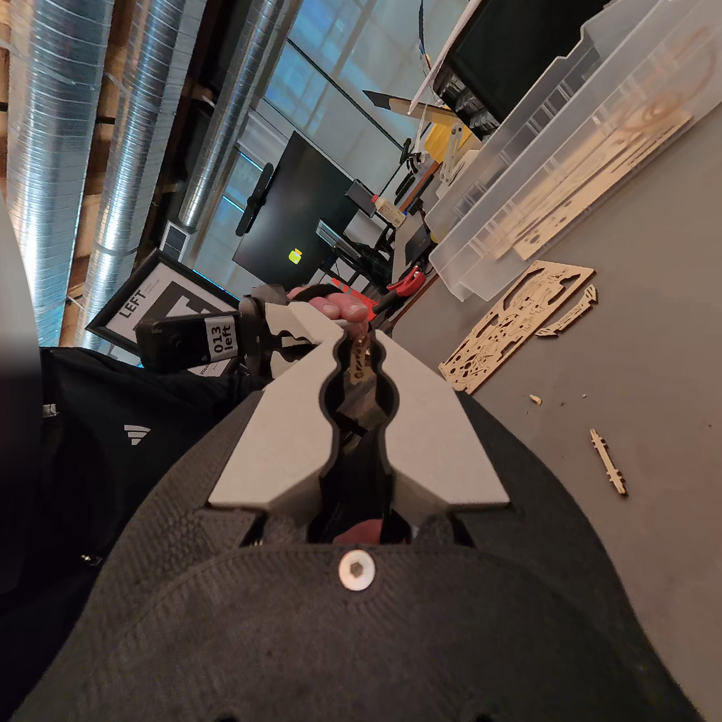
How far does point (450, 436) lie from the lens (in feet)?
0.26

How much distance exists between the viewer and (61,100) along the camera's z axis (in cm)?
198.8

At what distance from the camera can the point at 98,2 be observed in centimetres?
181.5

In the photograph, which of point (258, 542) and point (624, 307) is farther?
point (624, 307)

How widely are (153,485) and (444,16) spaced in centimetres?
542.0

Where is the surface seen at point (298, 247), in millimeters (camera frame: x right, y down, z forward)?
(-766, -1384, 3686)

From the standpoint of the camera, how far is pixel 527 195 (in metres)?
0.31

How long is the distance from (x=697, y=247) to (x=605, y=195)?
14.6 cm

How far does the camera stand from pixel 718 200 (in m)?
0.21

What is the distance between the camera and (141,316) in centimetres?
71.5

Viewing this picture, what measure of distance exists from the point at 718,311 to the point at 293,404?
240mm

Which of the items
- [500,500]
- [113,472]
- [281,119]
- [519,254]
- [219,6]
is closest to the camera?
[500,500]

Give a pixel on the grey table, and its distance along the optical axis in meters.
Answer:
(644, 390), 0.179 meters

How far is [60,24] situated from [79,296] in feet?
10.18

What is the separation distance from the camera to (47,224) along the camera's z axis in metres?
2.46

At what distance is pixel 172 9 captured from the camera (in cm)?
219.8

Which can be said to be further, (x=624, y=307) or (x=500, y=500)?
(x=624, y=307)

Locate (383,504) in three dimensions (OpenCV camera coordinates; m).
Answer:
(0.024, 0.154, 0.326)
